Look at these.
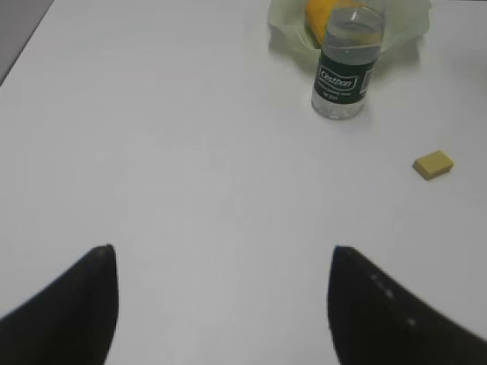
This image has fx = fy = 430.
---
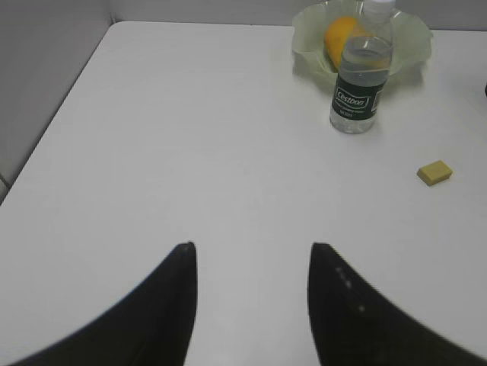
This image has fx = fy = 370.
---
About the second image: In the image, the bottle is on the right.
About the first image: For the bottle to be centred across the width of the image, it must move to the left.
